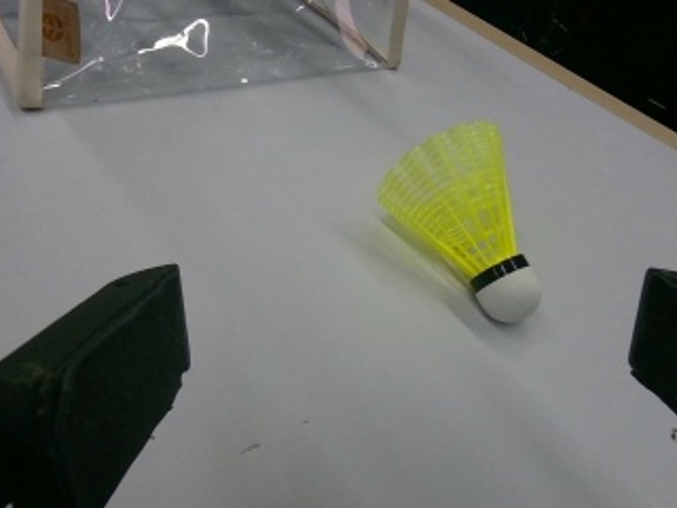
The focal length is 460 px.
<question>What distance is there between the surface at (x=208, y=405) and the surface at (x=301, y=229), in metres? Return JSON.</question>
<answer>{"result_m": 0.092}</answer>
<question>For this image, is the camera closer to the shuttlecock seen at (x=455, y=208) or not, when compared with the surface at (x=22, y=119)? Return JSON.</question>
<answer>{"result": true}</answer>
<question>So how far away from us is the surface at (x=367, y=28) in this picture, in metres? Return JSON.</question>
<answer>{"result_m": 0.368}</answer>
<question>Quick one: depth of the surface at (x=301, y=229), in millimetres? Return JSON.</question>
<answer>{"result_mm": 219}</answer>
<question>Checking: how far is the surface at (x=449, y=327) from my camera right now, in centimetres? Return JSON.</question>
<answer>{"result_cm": 19.2}</answer>
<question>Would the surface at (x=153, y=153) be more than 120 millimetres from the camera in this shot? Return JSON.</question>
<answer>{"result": true}</answer>
